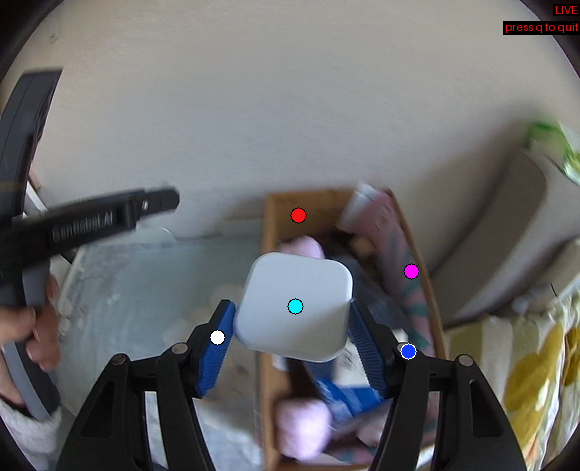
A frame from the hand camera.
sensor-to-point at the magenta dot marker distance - 21.3 centimeters
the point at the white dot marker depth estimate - 8.8 centimeters
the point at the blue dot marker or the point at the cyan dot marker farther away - The point at the cyan dot marker
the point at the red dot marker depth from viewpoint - 30.4 centimeters
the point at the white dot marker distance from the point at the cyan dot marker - 4.4 centimeters
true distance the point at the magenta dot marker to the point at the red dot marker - 16.5 centimeters
